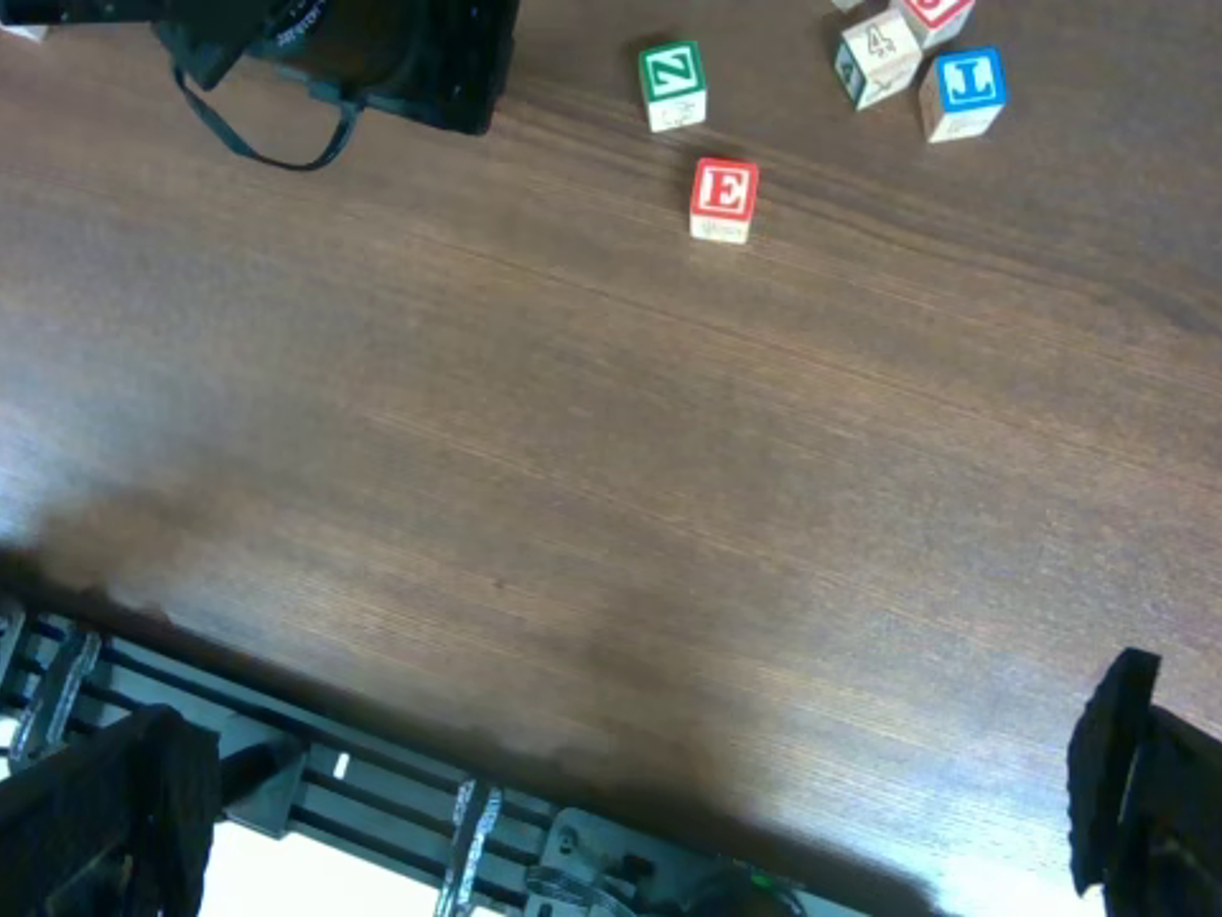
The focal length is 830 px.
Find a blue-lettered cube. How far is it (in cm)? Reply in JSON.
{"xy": [961, 92], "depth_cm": 40.5}
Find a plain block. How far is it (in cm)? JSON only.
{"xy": [877, 59], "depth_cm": 41.2}
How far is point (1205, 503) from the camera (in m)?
0.402
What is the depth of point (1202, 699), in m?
0.392
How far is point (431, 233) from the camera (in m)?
0.459
